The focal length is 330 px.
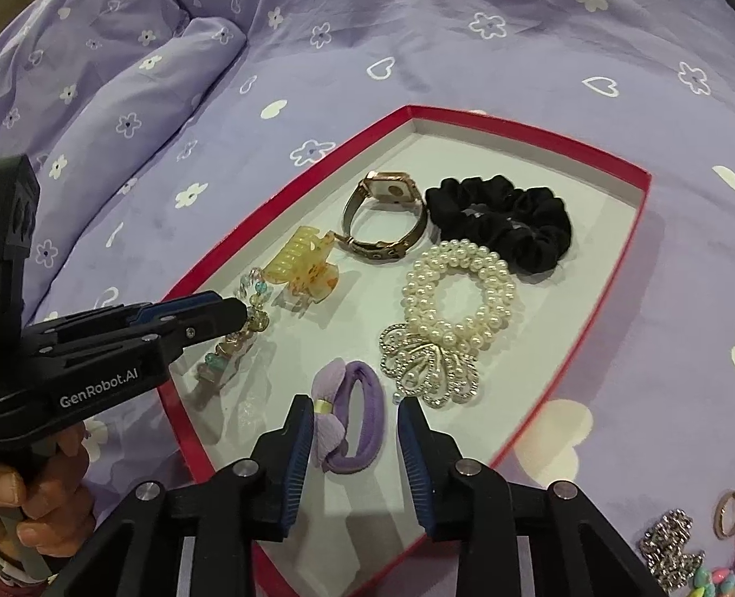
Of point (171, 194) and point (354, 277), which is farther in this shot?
point (171, 194)

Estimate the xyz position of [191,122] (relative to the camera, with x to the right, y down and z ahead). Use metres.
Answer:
(-0.300, -0.314, 0.464)

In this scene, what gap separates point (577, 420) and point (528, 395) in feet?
0.082

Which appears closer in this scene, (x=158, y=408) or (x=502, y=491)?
(x=502, y=491)

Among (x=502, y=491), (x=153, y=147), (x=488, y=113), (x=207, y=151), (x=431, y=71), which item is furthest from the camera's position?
(x=153, y=147)

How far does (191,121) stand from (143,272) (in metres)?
0.365

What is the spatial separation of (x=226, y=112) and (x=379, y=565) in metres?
0.542

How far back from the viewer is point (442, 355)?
0.469ft

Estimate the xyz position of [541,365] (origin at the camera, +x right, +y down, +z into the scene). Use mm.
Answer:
(77, 29, 132)

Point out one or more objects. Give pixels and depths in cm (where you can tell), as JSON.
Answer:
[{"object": "red-rimmed white tray", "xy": [631, 229]}, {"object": "pastel bead bracelet", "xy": [236, 345]}, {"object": "rose-gold watch", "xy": [385, 213], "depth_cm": 22.1}, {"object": "pillow", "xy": [73, 110]}, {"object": "black scrunchie", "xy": [501, 221], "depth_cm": 16.3}, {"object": "crystal brooch", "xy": [436, 370], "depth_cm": 14.0}]

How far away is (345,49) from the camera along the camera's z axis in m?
0.355

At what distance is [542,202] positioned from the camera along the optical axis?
0.523 feet

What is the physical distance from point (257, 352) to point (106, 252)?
307 millimetres

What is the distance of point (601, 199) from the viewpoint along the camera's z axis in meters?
0.172

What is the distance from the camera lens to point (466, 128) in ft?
0.779

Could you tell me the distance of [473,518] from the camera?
2.32 inches

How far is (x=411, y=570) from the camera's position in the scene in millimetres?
96

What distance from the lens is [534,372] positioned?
0.429ft
